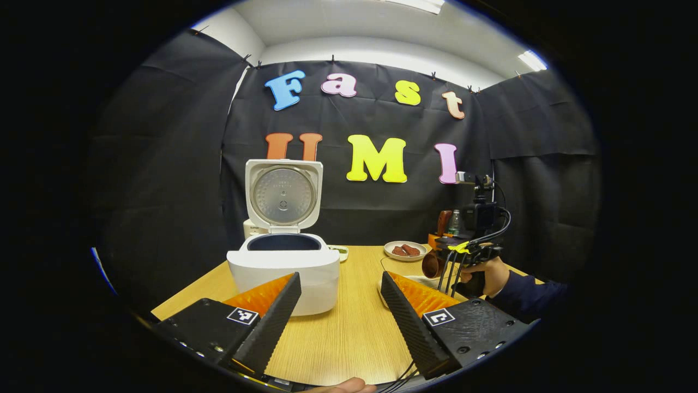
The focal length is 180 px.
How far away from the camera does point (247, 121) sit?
766 millimetres

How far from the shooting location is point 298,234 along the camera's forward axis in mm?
475

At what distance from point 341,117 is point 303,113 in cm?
21.4

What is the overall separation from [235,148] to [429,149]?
3.528ft

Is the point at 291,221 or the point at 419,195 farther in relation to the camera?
the point at 419,195

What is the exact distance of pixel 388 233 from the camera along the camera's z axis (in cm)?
88.3

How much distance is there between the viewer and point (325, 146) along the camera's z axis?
859mm

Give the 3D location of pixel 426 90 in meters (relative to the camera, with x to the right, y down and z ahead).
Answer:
(0.515, -0.818, 0.852)

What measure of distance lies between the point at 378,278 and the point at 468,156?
3.097 feet

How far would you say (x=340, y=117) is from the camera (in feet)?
2.819

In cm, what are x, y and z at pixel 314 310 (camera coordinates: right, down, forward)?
(-6.8, 25.2, 28.1)

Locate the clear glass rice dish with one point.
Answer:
(406, 273)

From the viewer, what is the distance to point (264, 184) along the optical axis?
437 mm

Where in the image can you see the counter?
(349, 333)

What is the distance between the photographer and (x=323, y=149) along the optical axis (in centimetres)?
85.8

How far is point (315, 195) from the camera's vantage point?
1.637 feet

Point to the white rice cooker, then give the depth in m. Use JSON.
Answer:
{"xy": [283, 267], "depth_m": 0.241}

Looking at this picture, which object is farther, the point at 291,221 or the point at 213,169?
the point at 213,169

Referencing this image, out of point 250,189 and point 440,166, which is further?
point 440,166

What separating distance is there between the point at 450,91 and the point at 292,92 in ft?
3.475
